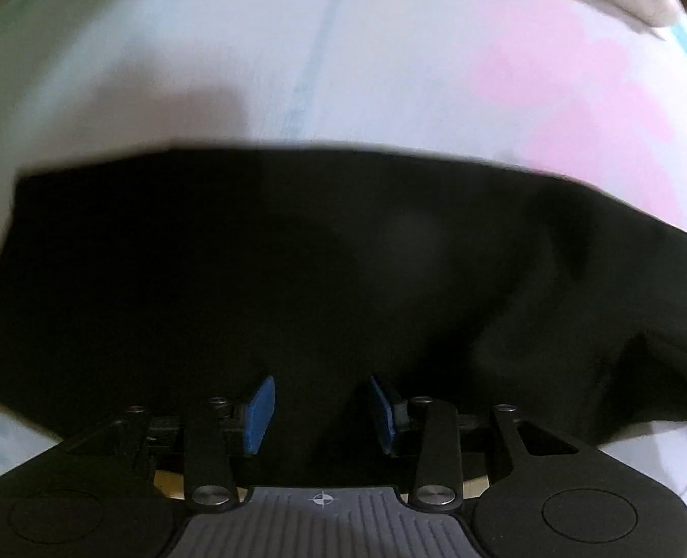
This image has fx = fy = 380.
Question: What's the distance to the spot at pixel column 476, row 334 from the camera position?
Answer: 14.8 cm

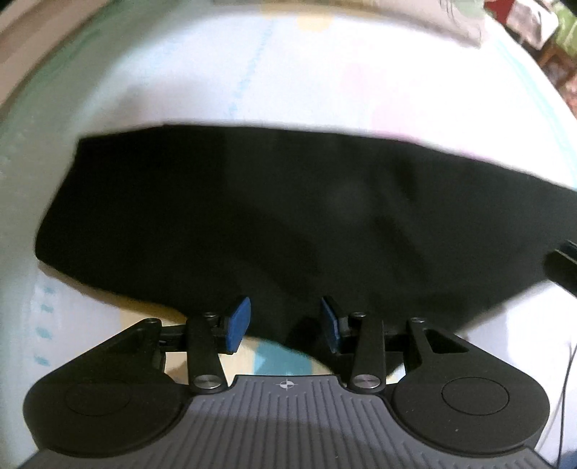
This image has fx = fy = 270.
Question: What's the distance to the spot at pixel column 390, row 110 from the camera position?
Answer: 27.0 cm

